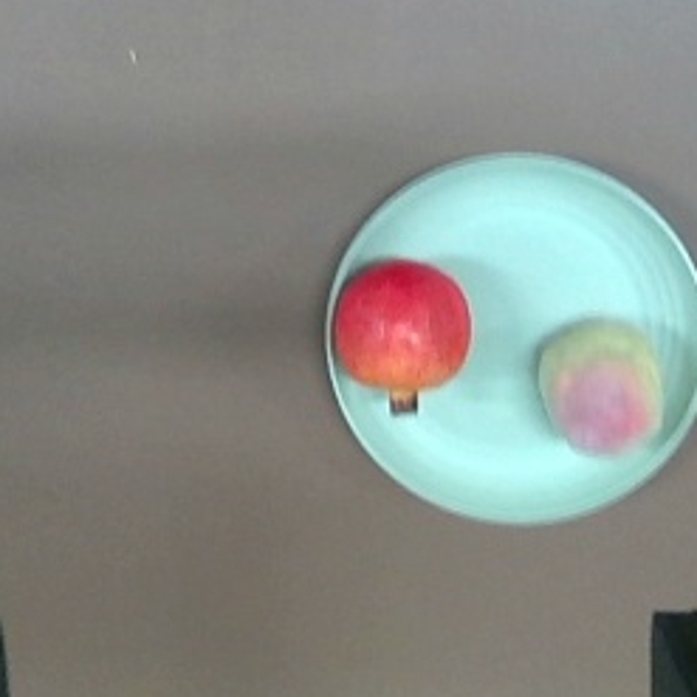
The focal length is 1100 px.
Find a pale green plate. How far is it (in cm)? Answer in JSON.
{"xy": [548, 244], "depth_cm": 64.4}
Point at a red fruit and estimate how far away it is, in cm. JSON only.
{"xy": [404, 314], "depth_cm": 60.3}
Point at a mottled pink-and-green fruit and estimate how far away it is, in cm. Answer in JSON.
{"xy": [599, 365], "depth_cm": 60.3}
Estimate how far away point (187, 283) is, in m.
0.676
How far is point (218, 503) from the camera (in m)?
0.706
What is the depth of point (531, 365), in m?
0.662
